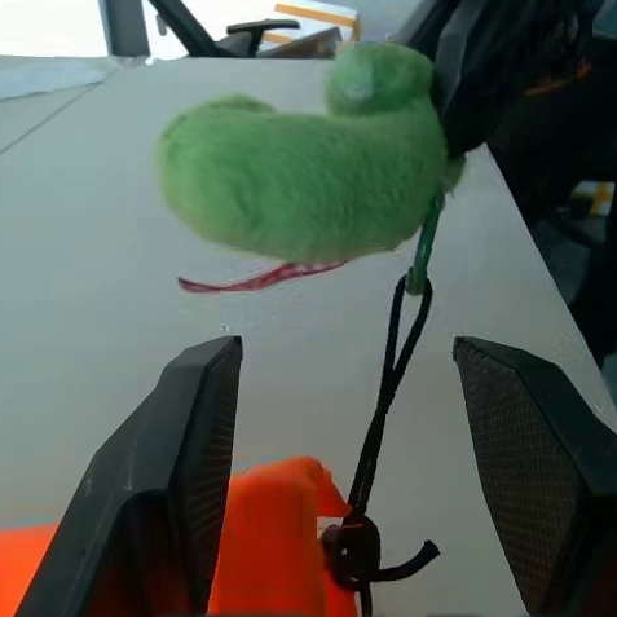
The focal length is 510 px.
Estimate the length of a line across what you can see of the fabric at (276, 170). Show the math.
Physical size ≈ 6.3 cm
Edges: (164, 198), (441, 131)
Apparent size = √((441 − 164)² + (198 − 131)²) = 285 px
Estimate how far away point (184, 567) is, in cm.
6.7
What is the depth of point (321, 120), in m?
0.10
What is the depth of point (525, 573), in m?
0.07
